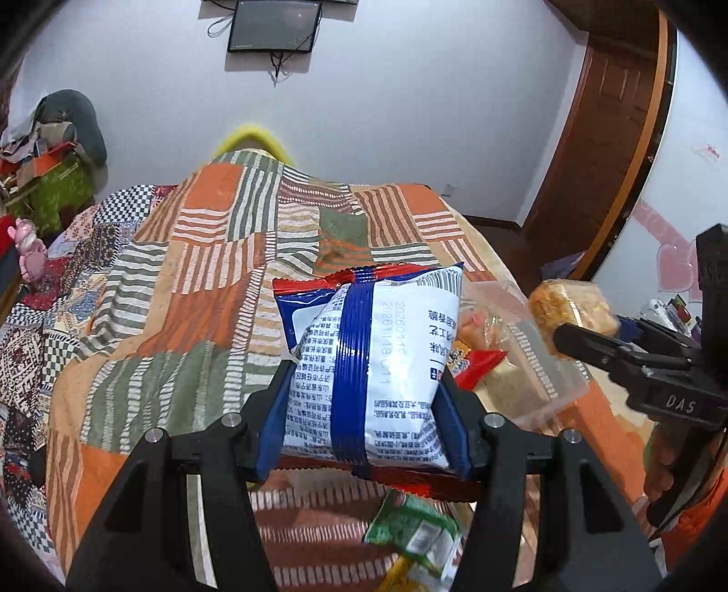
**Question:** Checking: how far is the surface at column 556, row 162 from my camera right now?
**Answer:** about 5.3 feet

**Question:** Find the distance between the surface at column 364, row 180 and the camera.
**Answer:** about 5.1 feet

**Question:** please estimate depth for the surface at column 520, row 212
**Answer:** about 6.8 feet

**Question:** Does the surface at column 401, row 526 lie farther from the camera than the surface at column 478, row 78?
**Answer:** no

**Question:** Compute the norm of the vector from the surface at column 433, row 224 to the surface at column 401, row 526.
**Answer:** about 1.9 feet

